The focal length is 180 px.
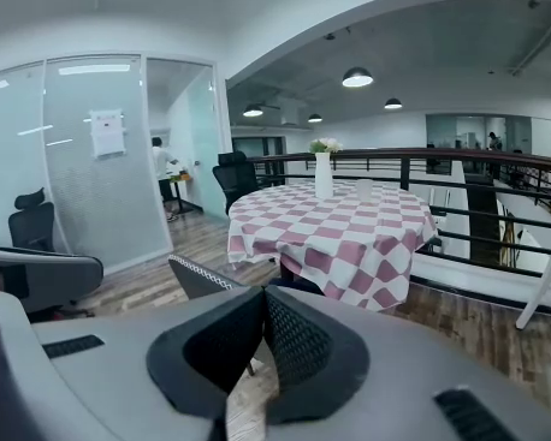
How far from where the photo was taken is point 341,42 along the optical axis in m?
2.389

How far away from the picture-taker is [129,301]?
4.102 ft

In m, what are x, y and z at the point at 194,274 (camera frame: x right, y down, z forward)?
(-0.146, 0.101, 0.314)

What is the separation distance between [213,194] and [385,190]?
94.62 inches

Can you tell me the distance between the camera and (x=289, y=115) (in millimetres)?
4743

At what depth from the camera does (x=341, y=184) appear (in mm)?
1204

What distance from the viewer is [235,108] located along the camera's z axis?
407.0 centimetres

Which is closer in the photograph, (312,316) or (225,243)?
(312,316)

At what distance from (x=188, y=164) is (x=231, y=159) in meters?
1.708

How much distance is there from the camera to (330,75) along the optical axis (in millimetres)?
3532

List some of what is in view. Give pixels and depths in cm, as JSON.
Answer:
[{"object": "table", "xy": [362, 255], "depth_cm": 49.3}, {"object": "chair", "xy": [201, 275], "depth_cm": 29.4}]

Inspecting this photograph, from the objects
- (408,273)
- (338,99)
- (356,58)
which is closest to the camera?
(408,273)

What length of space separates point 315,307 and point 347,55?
461.7 centimetres

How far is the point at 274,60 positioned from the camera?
1.590 metres

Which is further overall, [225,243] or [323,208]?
[225,243]

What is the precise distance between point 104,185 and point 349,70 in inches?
143.29

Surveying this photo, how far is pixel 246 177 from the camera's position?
6.425ft

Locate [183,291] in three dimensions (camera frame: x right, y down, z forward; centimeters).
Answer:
(-76.4, 61.7, 141.4)
